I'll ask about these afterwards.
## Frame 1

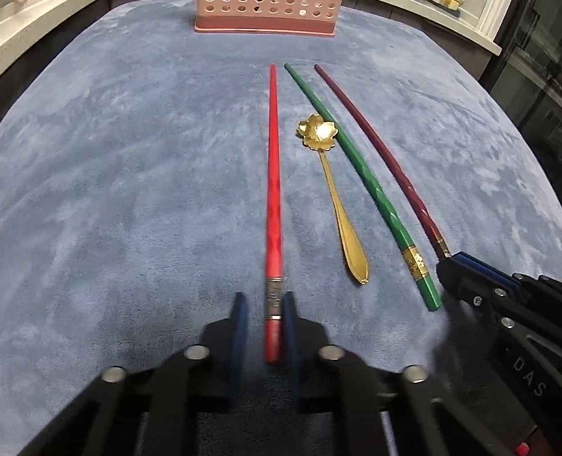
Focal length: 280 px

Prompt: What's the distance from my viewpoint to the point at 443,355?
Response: Approx. 4.8 in.

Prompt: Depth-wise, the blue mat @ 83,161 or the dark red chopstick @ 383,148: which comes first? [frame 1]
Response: The blue mat.

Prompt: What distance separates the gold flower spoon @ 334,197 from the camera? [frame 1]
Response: Approx. 6.4 in.

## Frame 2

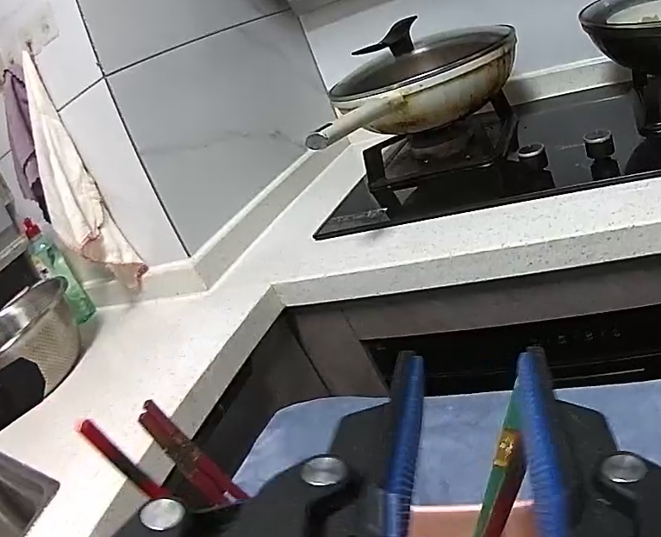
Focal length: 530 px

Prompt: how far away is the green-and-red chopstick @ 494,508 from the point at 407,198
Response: Approx. 24.8 in.

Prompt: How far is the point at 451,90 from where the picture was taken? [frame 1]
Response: Approx. 11.6 in.

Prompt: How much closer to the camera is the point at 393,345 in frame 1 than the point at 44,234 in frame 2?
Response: 31.9 in.

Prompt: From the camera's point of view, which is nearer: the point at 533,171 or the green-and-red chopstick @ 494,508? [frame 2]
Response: The green-and-red chopstick @ 494,508.

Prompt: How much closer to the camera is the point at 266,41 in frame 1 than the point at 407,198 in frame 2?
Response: 20.5 in.

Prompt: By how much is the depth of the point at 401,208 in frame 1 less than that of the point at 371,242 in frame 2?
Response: 21.6 in.

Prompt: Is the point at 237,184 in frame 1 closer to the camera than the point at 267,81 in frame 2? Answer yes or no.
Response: Yes.

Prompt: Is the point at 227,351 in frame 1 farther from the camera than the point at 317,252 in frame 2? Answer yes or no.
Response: No.

